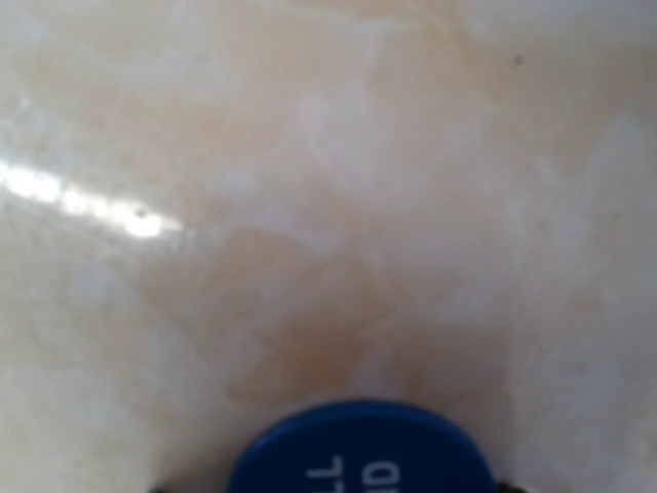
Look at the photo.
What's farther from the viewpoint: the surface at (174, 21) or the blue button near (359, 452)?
Seen from the camera, of the surface at (174, 21) and the blue button near (359, 452) the further one is the blue button near (359, 452).
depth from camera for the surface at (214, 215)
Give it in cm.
The camera sees the surface at (214, 215) at a depth of 7.1 cm.
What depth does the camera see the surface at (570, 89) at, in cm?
The camera sees the surface at (570, 89) at a depth of 6.5 cm.
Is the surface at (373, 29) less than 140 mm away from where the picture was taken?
yep
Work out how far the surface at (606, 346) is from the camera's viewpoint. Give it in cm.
The camera sees the surface at (606, 346) at a depth of 7.9 cm.
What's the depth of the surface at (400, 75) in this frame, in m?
From the viewpoint of this photo, the surface at (400, 75) is 0.065 m away.
